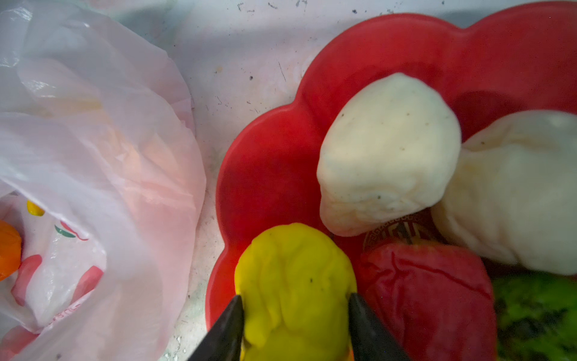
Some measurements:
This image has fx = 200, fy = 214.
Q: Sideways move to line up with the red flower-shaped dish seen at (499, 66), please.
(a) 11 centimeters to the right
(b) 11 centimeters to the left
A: a
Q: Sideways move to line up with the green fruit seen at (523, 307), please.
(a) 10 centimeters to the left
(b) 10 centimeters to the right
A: b
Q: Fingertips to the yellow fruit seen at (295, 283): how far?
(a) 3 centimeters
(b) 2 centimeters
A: b
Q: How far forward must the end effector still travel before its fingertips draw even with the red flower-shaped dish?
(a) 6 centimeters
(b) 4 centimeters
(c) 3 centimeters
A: a
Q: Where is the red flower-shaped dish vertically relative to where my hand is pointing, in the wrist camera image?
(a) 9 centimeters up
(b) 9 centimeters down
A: a
